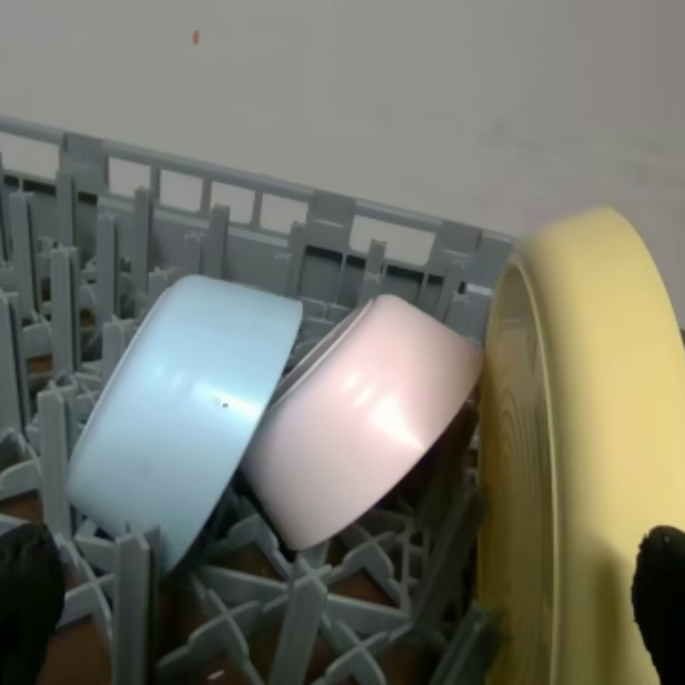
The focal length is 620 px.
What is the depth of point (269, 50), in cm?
53.3
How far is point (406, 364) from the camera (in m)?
0.239
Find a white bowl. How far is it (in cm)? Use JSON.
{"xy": [368, 400], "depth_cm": 22.9}
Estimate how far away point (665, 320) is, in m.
0.129
